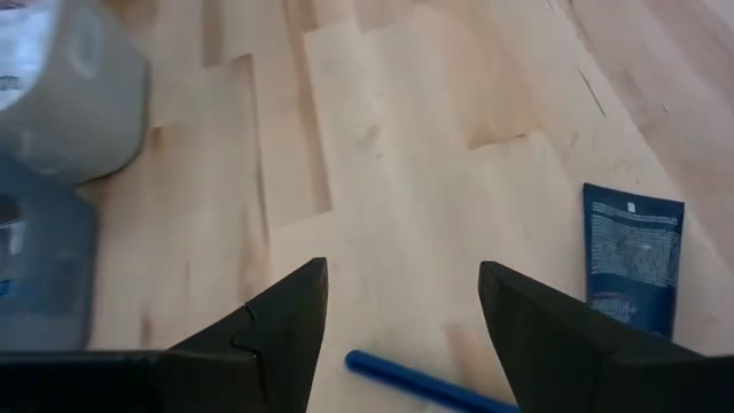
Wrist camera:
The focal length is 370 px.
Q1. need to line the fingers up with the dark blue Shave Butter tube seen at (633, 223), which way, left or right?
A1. right

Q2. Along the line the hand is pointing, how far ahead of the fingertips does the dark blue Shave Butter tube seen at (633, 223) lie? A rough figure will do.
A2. 62 mm

